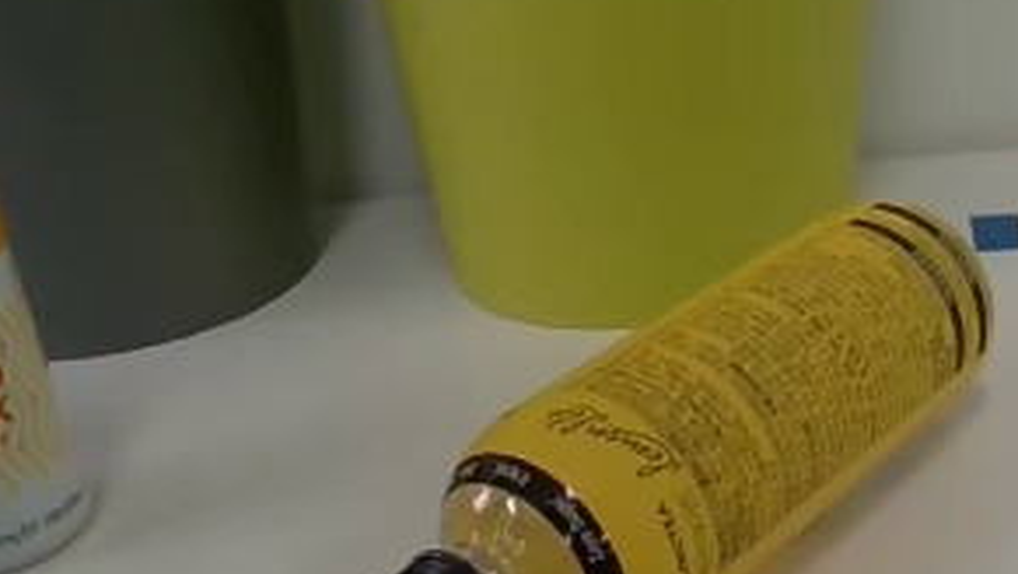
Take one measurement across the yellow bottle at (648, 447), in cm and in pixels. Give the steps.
True size ~ 5.9 cm
Edge pixels: (582, 368), (750, 570)
Size in the image = sqrt((750 - 582)**2 + (570 - 368)**2) = 263 px
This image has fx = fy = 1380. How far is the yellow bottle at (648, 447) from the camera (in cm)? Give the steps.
Depth = focal length * true size / size in the image = 1380 * 5.9 / 263 = 31.0 cm
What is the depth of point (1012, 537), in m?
0.34
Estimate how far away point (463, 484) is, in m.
0.30
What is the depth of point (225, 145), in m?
0.52
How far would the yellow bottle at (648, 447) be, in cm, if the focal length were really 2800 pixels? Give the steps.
Depth = focal length * true size / size in the image = 2800 * 5.9 / 263 = 62.8 cm
